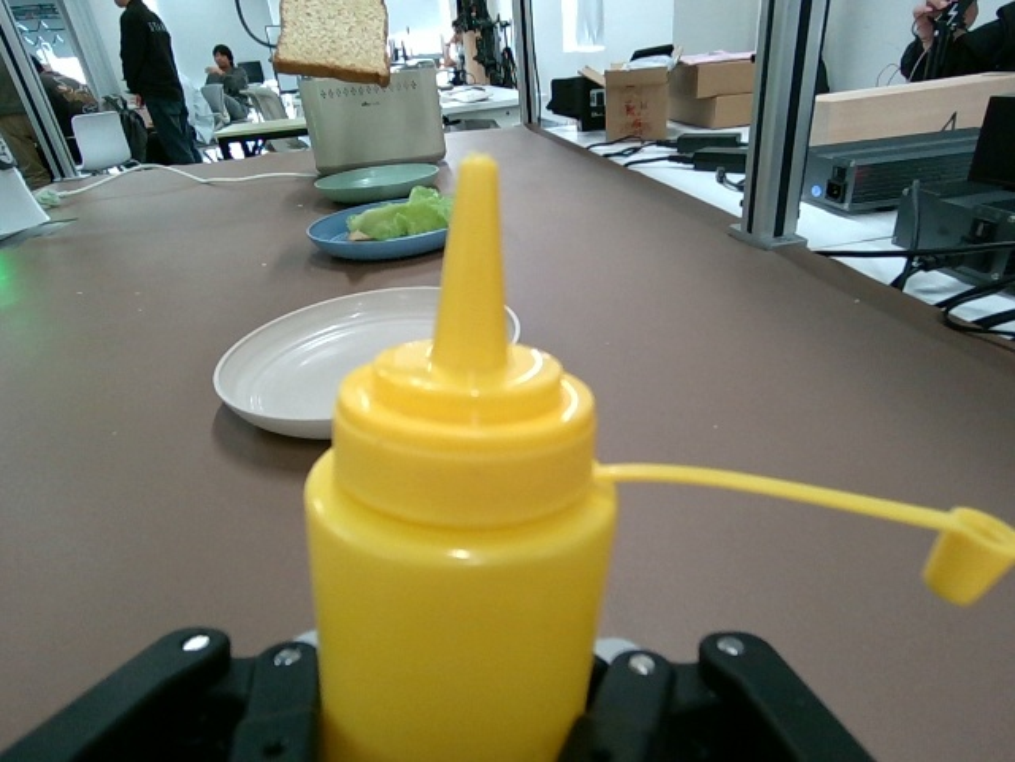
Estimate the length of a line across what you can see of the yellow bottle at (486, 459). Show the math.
Physical size ≈ 4.0 cm
Opposite edges: (321, 459), (593, 459)
Size in the image = 593 − 321 = 272 px
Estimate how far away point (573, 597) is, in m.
0.086
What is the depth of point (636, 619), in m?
0.228
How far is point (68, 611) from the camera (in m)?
0.255
